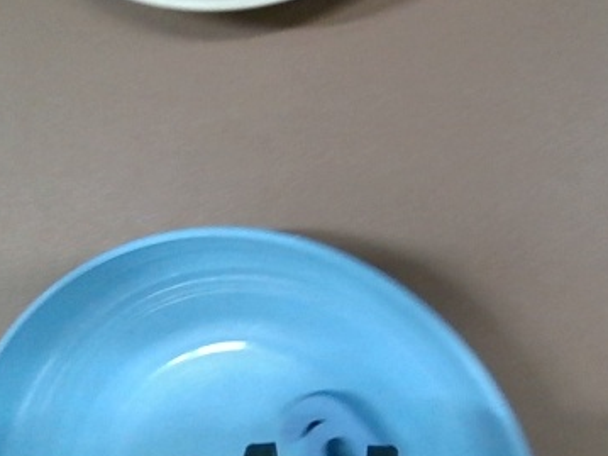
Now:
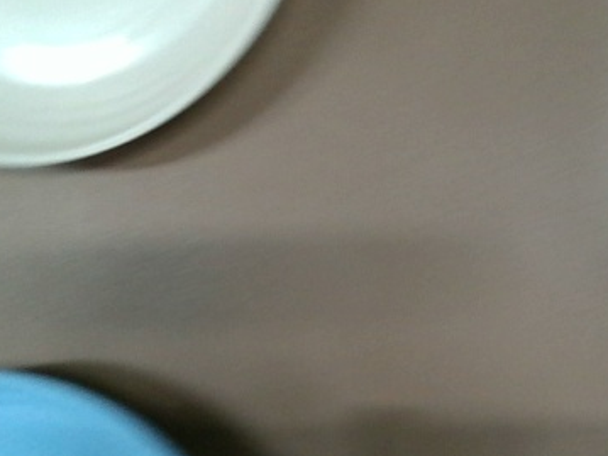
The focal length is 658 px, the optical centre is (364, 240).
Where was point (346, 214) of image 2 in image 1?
[506, 86]
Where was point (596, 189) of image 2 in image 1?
out of view
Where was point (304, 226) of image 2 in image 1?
[461, 101]
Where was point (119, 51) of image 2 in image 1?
out of view
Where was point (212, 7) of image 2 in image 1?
out of view
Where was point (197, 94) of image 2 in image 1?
out of view
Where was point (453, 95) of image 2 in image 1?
out of view
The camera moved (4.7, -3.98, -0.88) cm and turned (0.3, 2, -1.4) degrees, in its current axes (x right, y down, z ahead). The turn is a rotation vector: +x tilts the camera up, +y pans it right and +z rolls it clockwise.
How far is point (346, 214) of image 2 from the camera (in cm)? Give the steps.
Same point in image 1: (506, 86)
Lens distortion: small
Corrected for the turn = (506, 86) rotated by (-0.3, -2, 1.4) degrees = (486, 94)
Shift in x = 486 - 346 = 140 px
Pixels from centre = 486 - 364 = 122 px
Depth = (focal length * move right - pixels from centre * move ahead) / shift = (658 * 4.7 - 122 * (-0.88)) / 140 = (3092.6 - (-107.36)) / 140 = 3199.96 / 140 = 22.9 cm
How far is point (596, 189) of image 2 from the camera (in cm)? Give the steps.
Same point in image 1: out of view, so can't triangulate
Depth by eye ~ 21.5 cm
